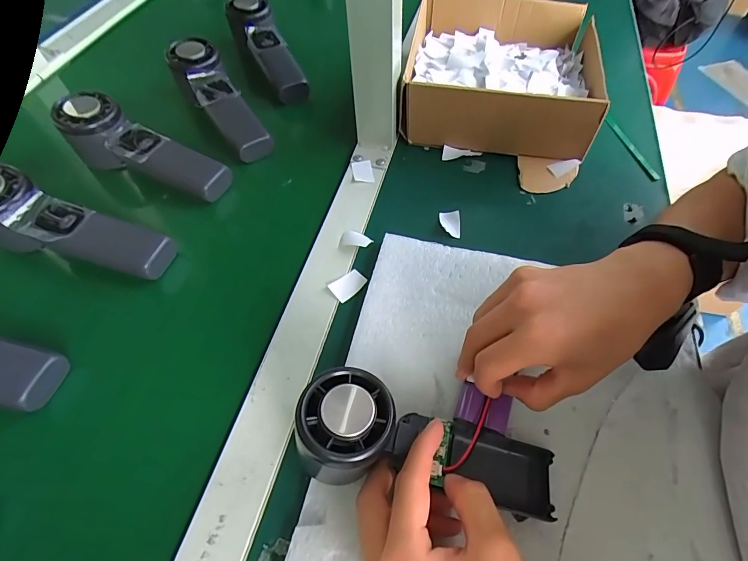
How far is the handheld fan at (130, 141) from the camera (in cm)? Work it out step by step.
Edge pixels: (52, 104), (215, 201)
True size ≈ 18.7 cm
Size in pixels = √((215 - 52)² + (201 - 104)²) = 190 px
Focal length ≈ 400 px
Depth = focal length × true size / size in pixels = 400 × 18.7 / 190 = 39.4 cm
